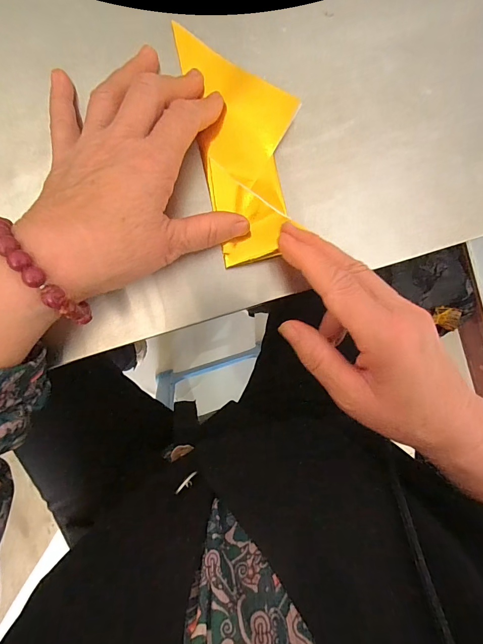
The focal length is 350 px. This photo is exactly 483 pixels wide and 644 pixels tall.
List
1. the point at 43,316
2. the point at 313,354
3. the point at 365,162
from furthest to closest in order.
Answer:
the point at 365,162 → the point at 313,354 → the point at 43,316

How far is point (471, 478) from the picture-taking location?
21.7cm

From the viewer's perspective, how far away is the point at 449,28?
0.821 feet

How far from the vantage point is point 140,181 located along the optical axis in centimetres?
19.2

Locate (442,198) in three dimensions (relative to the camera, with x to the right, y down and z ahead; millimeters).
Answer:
(147, -90, 256)

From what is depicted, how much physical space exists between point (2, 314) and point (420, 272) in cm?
97.4

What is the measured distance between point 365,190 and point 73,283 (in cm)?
20.3

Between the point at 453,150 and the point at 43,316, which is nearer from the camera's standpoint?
the point at 43,316

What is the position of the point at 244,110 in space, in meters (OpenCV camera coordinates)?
(0.002, -0.144, 0.239)

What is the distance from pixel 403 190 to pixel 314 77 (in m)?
0.103

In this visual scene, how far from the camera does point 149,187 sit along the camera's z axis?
0.638 feet

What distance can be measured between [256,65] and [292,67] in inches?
1.01

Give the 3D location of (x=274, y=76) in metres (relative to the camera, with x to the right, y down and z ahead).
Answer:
(0.023, -0.174, 0.248)

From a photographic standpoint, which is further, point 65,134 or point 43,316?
point 65,134

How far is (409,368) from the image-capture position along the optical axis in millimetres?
192

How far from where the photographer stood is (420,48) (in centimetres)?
25.0

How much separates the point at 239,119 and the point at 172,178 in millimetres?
74

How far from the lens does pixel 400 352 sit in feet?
0.627

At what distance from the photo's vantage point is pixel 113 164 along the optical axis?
19.2 cm

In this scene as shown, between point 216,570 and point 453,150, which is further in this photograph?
point 453,150

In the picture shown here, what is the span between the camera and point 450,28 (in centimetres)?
25.0

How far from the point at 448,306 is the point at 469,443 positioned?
0.891m

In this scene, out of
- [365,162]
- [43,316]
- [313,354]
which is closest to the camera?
[43,316]
